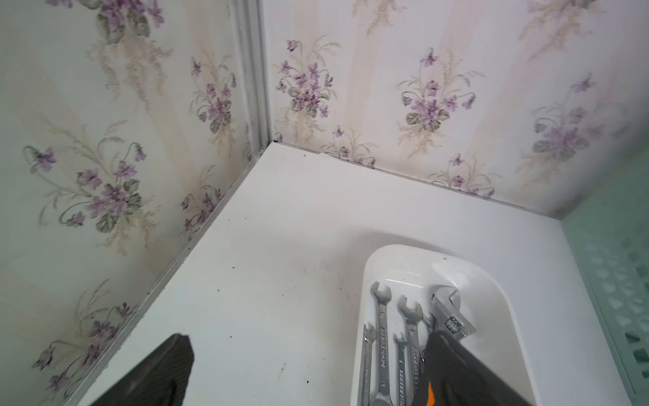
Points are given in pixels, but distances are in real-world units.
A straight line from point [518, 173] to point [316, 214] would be thirty-eight centimetres long.
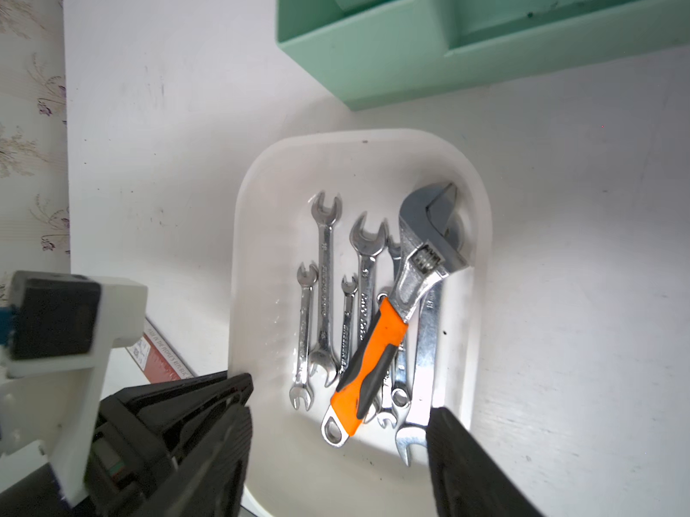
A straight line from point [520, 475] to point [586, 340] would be nine centimetres long.
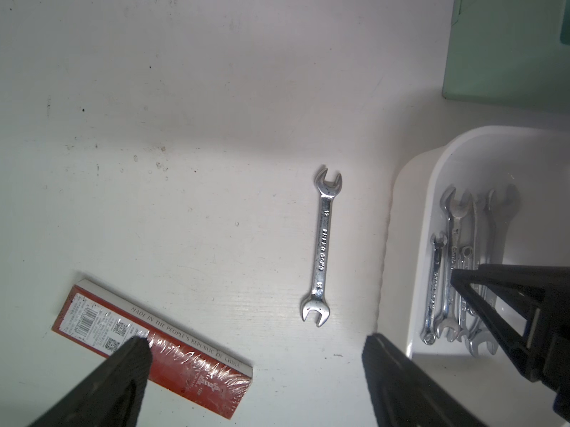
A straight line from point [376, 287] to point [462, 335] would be eleven centimetres long.
